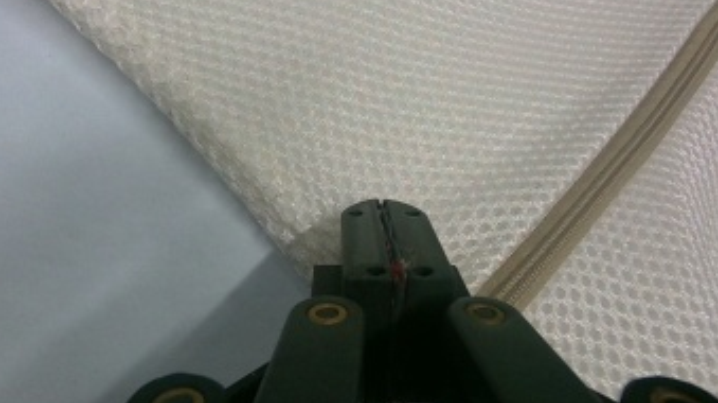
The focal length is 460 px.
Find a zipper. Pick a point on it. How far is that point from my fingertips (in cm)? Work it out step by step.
Where the fingertips would meet: at (376, 257), depth ≈ 11.4 cm
Zipper: at (632, 145), depth ≈ 14.4 cm
Forward = object depth - fingertip depth = 14.4 - 11.4 = 3.0 cm
Right of the fingertips ≈ 8.4 cm
Down from the fingertips ≈ -3.3 cm
Straight-line distance = √(forward² + right² + down²) = √(3.0² + 8.4² + (-3.3)²) = 9.5 cm
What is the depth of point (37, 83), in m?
0.11
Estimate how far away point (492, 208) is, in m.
0.11
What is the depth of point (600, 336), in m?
0.11
